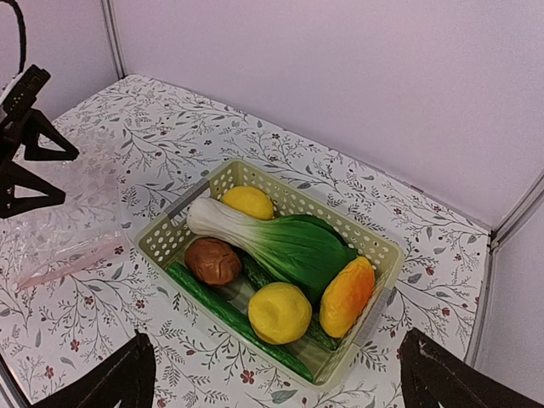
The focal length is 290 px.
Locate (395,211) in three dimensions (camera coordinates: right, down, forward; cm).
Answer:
(22.2, 1.7, 49.5)

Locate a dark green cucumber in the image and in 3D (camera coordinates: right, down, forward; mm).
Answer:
[212,302], at (-76, 126, 345)

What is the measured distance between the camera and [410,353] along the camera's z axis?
8.4 centimetres

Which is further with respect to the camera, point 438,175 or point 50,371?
point 438,175

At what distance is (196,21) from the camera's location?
58.2cm

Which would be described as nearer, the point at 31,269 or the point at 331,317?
the point at 331,317

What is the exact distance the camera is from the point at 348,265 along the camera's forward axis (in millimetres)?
365

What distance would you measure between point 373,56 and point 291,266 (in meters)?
0.375

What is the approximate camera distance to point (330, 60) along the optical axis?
49.1 centimetres

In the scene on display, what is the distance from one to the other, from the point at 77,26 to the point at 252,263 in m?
0.873

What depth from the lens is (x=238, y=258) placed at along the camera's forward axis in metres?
0.376

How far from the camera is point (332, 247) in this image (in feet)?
1.191

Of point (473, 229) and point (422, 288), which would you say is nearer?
point (422, 288)

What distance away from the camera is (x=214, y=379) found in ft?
1.009

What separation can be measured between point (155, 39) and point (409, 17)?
2.173 ft

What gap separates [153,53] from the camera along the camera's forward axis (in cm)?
72.9

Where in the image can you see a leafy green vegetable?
(289,246)

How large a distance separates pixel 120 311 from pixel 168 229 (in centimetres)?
14.3

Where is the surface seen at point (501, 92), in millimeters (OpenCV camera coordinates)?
(366, -176, 343)
